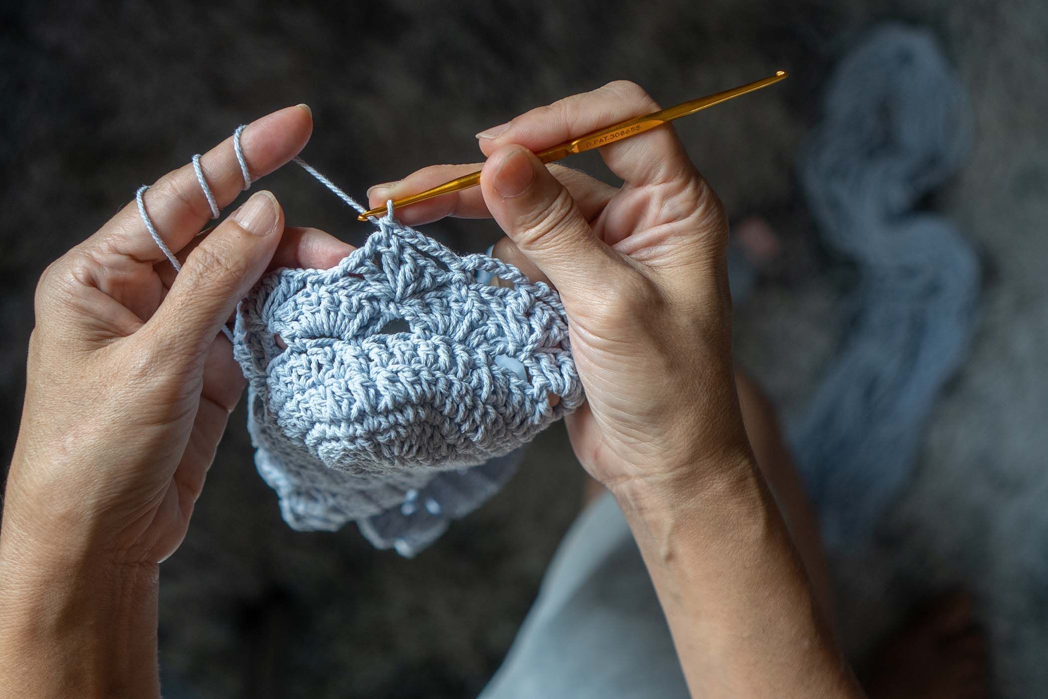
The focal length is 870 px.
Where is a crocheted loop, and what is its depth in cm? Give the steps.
Location: (397, 382)
Edges: (253, 438), (564, 319)
Apparent span = √((564 − 253)² + (438 − 319)²) = 333 px
Physical span ≈ 11.1 cm
Distance from the camera = focal length × physical span ÷ apparent span = 870 × 11.1 ÷ 333 = 29.0 cm
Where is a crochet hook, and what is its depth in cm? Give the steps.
Location: (592, 140)
Edges: (360, 218), (784, 77)
Apparent span = √((784 − 360)² + (218 − 77)²) = 447 px
Physical span ≈ 14.3 cm
Distance from the camera = focal length × physical span ÷ apparent span = 870 × 14.3 ÷ 447 = 27.8 cm
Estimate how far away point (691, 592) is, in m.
0.306
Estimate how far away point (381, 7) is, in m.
0.415
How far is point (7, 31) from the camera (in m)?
0.359
